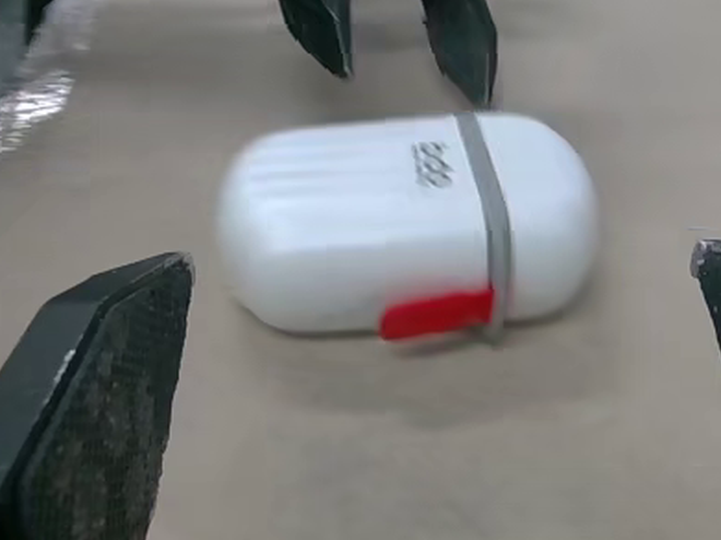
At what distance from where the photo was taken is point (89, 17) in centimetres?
35.8

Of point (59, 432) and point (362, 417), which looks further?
point (362, 417)

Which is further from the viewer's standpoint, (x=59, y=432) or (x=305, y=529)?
(x=305, y=529)

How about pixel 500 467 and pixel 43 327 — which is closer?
pixel 43 327

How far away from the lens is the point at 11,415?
0.063 m

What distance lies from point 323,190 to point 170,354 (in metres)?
0.115

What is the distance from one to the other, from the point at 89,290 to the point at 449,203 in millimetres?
128

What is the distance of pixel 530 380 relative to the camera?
0.200 m

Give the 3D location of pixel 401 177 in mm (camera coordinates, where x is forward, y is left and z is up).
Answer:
(202, -11, 26)

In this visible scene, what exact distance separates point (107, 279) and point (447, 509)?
117 mm

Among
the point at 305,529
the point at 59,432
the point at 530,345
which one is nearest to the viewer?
the point at 59,432

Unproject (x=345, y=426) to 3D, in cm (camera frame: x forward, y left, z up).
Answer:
(19.1, 0.4, -4.0)

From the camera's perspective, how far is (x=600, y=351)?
0.677ft

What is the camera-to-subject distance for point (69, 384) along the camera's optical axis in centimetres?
6.6

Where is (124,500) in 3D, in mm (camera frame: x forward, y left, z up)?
(76, 24, -23)

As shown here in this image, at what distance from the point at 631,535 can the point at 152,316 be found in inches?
4.78

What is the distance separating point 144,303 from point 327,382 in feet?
0.401

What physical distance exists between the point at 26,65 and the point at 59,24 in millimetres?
40

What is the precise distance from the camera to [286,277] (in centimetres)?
19.8

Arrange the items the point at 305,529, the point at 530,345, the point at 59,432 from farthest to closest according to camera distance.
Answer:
1. the point at 530,345
2. the point at 305,529
3. the point at 59,432

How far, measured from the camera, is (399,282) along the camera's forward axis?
19.5 cm

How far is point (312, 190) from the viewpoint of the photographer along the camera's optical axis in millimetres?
201

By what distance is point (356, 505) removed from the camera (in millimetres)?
175
